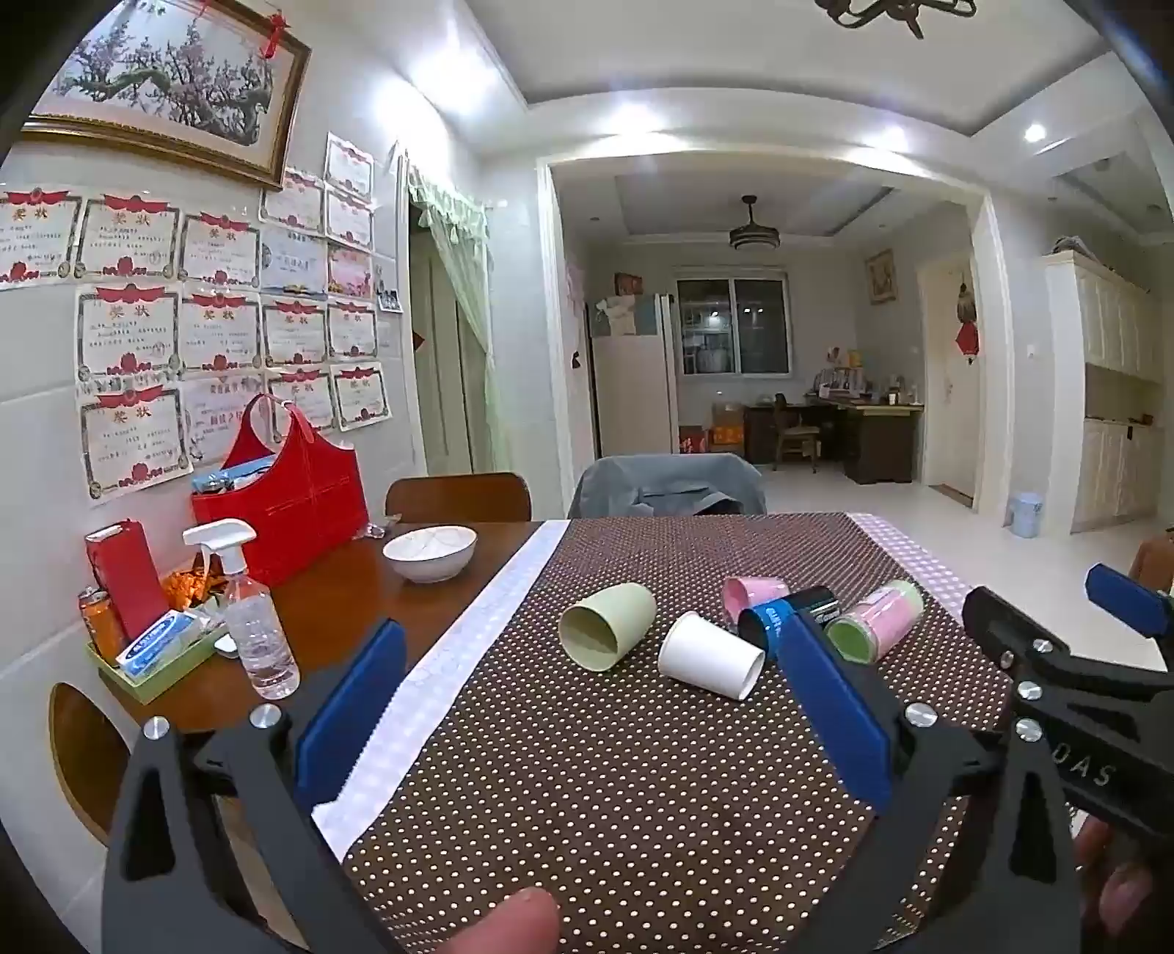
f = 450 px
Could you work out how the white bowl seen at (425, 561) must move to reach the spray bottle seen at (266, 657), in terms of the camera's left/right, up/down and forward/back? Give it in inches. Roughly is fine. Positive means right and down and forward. [-4, 3, -11]
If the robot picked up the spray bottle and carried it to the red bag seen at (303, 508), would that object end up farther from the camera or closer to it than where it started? farther
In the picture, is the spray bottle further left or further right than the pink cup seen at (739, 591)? left
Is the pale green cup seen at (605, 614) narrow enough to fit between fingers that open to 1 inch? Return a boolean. False
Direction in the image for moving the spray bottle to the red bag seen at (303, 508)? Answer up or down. up
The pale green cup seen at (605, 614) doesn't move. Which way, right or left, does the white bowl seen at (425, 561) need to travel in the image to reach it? right
